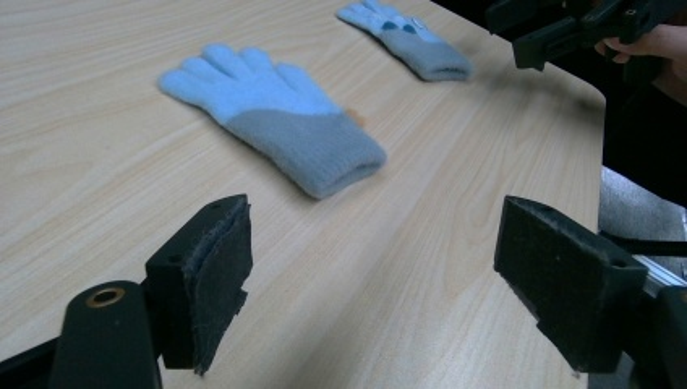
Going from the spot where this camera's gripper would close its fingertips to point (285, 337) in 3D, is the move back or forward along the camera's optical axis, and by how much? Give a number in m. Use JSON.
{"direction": "forward", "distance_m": 0.020}

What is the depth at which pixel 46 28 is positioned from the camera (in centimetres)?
20.8

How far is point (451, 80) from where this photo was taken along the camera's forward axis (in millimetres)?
303

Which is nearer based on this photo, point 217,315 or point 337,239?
point 217,315

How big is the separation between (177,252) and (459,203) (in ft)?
0.563

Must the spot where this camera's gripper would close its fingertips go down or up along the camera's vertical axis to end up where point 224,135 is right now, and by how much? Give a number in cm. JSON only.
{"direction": "up", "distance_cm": 4.0}

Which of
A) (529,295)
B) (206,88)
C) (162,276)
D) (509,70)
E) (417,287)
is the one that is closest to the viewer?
(162,276)

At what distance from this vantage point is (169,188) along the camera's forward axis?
16.1cm

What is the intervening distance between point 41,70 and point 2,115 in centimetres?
3.8

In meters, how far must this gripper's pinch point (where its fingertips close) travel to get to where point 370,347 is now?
0.059

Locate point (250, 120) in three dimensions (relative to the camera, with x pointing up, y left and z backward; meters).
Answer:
(0.039, 0.049, -0.186)

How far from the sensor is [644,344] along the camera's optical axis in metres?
0.064

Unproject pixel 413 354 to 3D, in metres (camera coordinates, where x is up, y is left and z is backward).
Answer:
(-0.064, -0.028, -0.141)

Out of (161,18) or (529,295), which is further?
(161,18)

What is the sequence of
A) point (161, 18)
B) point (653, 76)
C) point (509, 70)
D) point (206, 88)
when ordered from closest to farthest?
point (206, 88)
point (161, 18)
point (653, 76)
point (509, 70)

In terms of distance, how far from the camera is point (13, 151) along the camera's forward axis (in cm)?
15.3

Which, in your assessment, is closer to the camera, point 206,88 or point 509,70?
point 206,88

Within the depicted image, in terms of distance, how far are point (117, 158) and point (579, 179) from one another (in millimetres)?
295

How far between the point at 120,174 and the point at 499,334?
0.610 feet

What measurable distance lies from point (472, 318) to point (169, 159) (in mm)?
162

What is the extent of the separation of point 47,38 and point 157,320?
227mm

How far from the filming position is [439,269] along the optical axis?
0.172 meters

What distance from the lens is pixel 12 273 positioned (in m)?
0.123

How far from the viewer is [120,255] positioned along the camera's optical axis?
0.137m

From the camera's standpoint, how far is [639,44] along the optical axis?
0.262m

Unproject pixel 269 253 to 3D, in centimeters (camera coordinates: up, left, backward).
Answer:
(-2.6, 3.2, -15.4)

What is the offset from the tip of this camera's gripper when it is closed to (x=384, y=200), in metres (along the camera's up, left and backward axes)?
(0.005, -0.013, -0.079)
